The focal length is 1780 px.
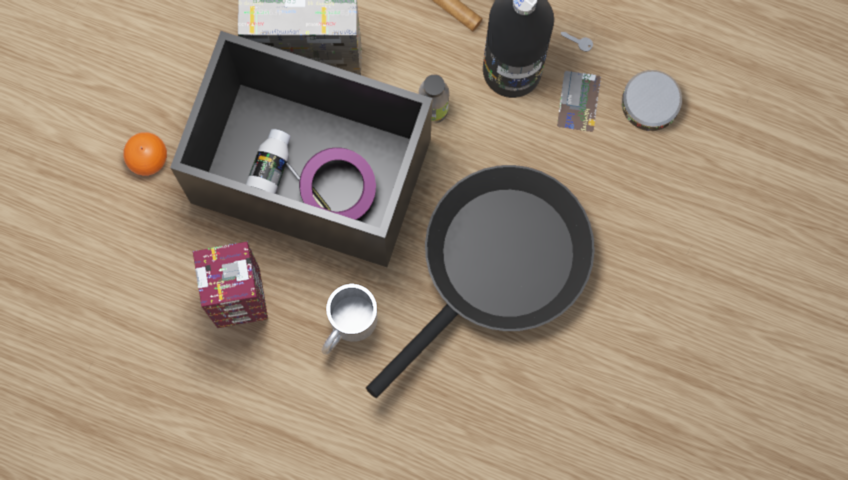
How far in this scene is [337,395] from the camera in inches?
99.40

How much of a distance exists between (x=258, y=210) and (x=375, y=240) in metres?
0.181

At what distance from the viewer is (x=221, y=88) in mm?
2478

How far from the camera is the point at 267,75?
98.70 inches

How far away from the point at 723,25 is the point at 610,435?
2.068 feet

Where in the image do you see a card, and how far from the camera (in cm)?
(579, 101), 260.9 cm

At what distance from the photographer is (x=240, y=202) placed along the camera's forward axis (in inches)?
96.06

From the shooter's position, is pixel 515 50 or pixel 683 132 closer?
pixel 515 50

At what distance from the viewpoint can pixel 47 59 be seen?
2.619m

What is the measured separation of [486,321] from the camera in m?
2.513

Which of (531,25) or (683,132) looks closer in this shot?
(531,25)

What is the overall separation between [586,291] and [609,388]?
0.468 feet

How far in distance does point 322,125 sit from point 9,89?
1.516 ft

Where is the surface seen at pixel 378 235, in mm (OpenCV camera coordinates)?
(-60, -6, 2346)

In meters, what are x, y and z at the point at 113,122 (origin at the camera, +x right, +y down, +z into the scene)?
(-0.453, -0.171, 2.601)

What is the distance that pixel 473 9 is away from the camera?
8.651 feet

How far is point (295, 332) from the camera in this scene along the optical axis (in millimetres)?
2542
